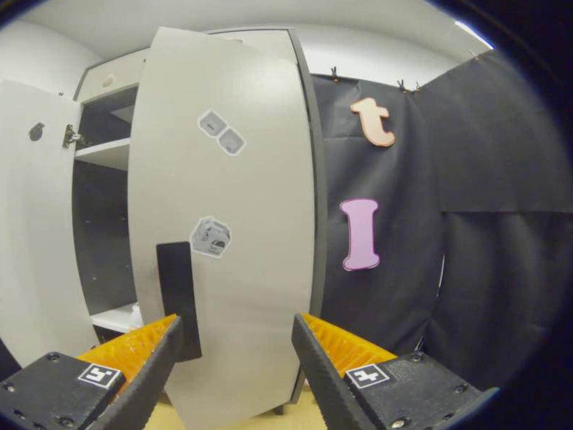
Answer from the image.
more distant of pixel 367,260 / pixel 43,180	Pixel 367,260.
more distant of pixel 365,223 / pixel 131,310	Pixel 365,223.
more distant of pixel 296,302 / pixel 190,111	Pixel 296,302.
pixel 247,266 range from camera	30.3 centimetres.
